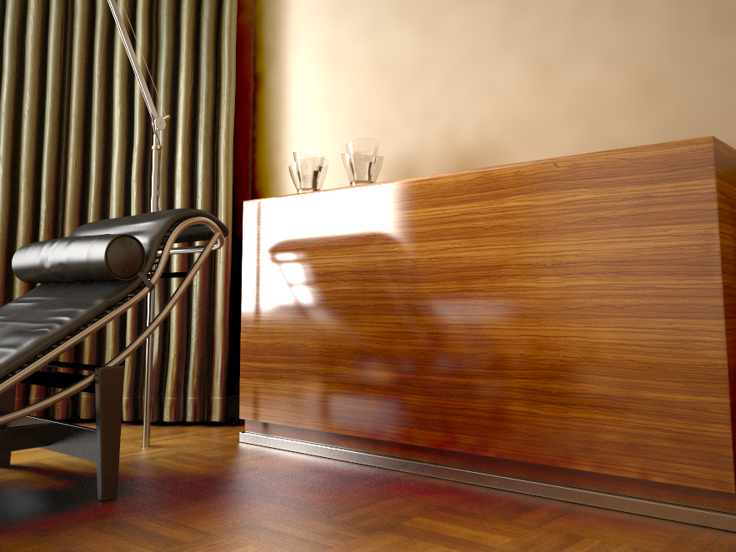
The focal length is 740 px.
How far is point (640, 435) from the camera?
1.83m

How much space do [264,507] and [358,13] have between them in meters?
2.05

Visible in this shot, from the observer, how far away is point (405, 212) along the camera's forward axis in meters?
2.30

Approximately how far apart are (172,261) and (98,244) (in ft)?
3.75

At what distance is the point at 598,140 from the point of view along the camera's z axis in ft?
7.75

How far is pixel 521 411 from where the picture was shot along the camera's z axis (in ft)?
6.66

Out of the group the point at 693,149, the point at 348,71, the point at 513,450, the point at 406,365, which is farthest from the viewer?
the point at 348,71

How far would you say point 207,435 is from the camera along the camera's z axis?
2898 millimetres

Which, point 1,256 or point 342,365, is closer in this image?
point 342,365

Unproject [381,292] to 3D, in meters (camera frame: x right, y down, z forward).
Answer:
(0.04, 0.05, 2.35)

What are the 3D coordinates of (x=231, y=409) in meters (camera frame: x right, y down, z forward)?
(-0.62, 0.60, 3.38)

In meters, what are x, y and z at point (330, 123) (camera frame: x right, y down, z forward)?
(-0.16, -0.65, 3.12)

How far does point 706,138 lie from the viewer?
1.73m

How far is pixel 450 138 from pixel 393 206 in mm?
540

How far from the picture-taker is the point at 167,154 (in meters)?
3.19

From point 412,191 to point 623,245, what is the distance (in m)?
0.68

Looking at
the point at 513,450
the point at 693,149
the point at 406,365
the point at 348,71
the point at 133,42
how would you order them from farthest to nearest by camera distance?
the point at 133,42, the point at 348,71, the point at 406,365, the point at 513,450, the point at 693,149

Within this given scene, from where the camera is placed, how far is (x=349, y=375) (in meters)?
2.42

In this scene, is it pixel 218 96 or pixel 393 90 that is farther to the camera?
pixel 218 96

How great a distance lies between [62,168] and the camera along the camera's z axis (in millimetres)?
3237

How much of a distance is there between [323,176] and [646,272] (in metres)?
1.33

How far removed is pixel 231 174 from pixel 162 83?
1.68 feet

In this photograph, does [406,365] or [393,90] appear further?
[393,90]
